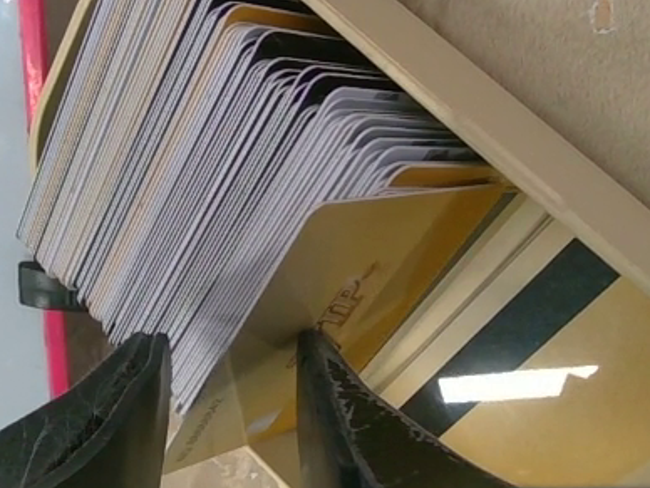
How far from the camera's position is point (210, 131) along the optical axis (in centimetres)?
13.9

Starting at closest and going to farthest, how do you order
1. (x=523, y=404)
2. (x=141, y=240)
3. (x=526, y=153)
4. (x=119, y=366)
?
1. (x=119, y=366)
2. (x=526, y=153)
3. (x=141, y=240)
4. (x=523, y=404)

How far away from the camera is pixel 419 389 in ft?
0.65

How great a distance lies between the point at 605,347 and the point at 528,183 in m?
0.06

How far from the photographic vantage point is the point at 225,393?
0.15 m

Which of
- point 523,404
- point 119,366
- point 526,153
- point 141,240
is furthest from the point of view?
point 523,404

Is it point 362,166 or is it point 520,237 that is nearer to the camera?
point 362,166

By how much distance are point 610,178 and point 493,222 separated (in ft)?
0.09

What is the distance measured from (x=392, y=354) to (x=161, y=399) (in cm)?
8.5

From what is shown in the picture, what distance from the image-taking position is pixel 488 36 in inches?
6.48

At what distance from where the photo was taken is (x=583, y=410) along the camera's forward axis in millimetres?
180

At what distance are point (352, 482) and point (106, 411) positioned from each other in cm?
3.8

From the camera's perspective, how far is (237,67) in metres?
0.13

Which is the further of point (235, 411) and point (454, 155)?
point (235, 411)

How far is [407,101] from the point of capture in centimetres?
13.6

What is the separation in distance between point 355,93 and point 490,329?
0.262 feet

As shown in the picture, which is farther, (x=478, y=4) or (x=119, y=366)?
(x=478, y=4)

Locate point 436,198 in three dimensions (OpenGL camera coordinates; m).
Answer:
(0.021, 0.009, -0.142)

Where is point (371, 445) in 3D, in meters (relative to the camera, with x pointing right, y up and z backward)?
(0.005, -0.024, -0.087)

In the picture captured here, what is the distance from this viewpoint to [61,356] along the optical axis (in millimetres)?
216

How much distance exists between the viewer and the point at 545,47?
160 millimetres

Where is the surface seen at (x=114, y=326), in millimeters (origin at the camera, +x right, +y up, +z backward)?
(-51, -20, -171)

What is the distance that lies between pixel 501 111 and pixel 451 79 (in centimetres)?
1.2
